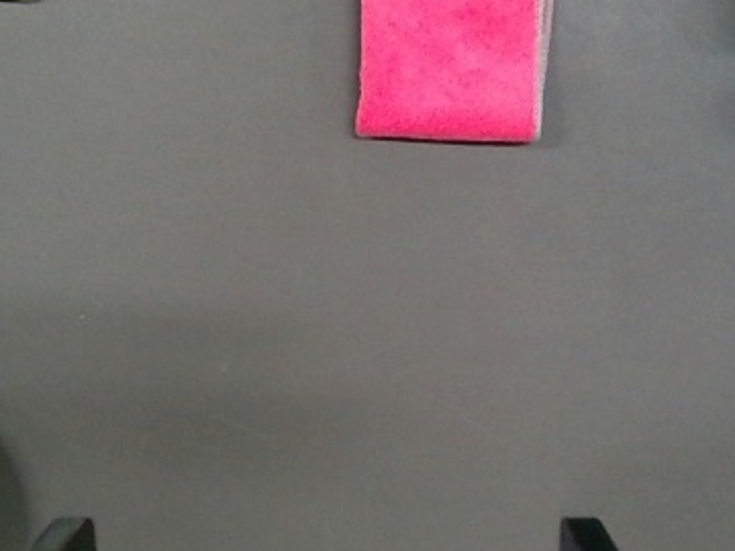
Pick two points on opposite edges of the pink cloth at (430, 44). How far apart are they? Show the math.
Actual size ≈ 11.8 cm
Edges: (361, 41), (545, 49)
Size in the image = √((545 - 361)² + (49 - 41)²) = 184 px
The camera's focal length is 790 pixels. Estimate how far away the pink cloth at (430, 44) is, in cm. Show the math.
Depth = focal length · actual size / size in the image = 790 · 11.8 / 184 = 50.7 cm
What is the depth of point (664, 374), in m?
0.555
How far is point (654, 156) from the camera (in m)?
0.528
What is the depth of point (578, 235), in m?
0.541
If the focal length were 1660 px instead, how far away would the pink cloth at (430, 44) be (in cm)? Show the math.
Depth = focal length · actual size / size in the image = 1660 · 11.8 / 184 = 106.5 cm
